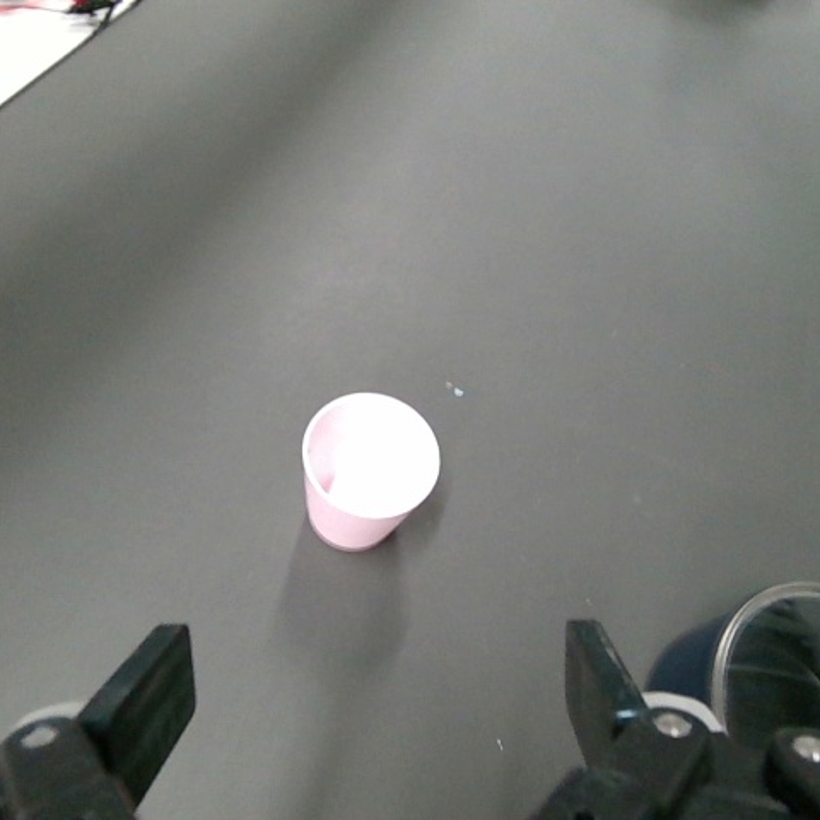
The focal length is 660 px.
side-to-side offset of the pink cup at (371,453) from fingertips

2.3 cm to the left

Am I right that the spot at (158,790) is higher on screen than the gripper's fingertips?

no

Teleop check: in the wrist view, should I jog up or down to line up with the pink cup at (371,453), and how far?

1.8 cm up

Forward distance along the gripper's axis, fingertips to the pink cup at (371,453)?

24.9 cm

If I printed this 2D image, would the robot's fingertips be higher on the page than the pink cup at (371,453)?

no

